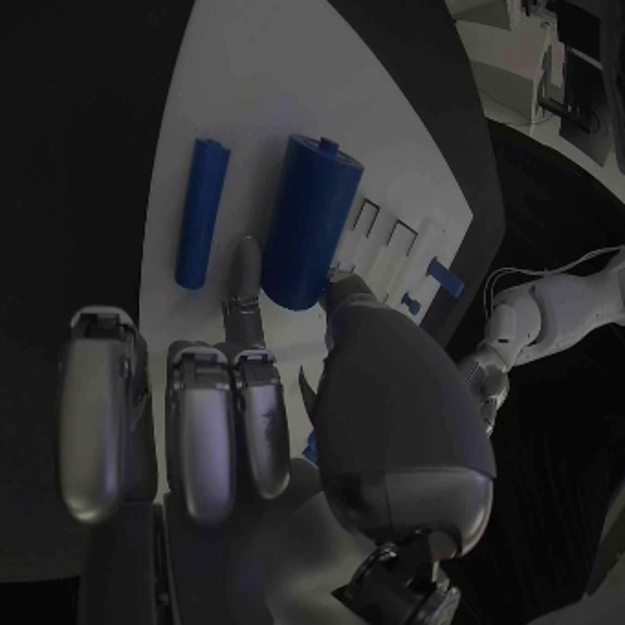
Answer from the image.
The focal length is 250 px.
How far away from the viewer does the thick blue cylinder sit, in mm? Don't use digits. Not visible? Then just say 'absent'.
One hundred four millimetres

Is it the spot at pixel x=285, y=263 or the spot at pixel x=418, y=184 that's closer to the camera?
The spot at pixel x=285, y=263

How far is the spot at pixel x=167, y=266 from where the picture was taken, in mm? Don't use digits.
One hundred two millimetres

